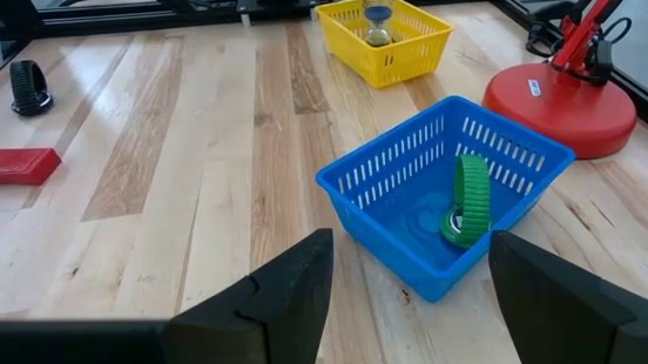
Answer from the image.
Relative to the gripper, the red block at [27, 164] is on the left.
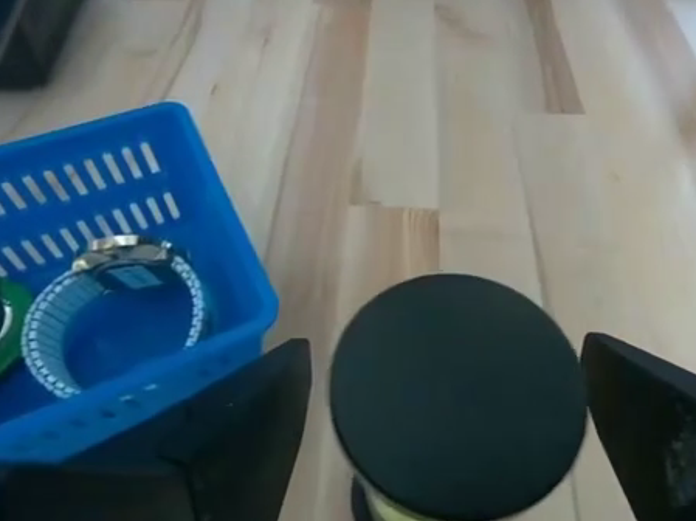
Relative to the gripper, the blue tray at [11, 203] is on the left.
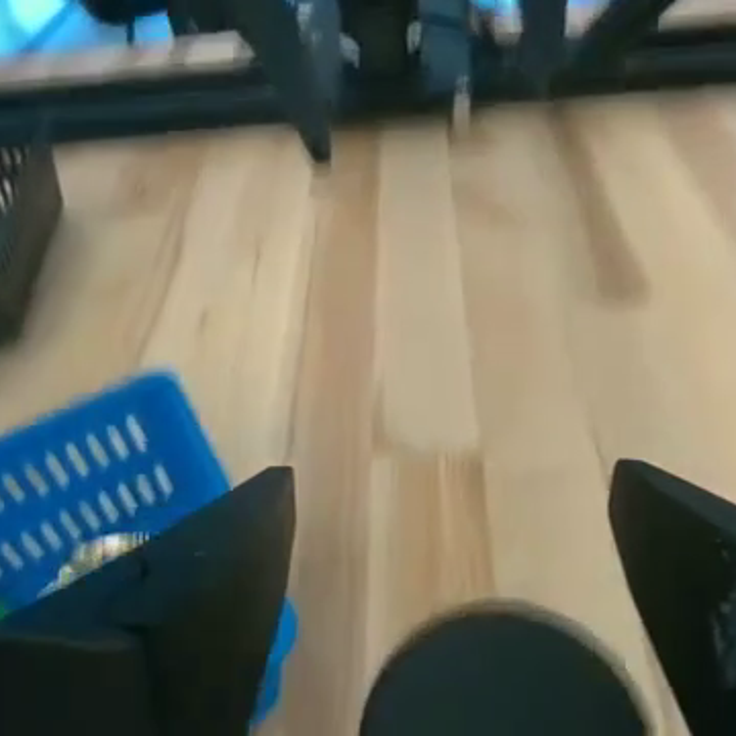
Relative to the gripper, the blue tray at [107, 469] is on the left.
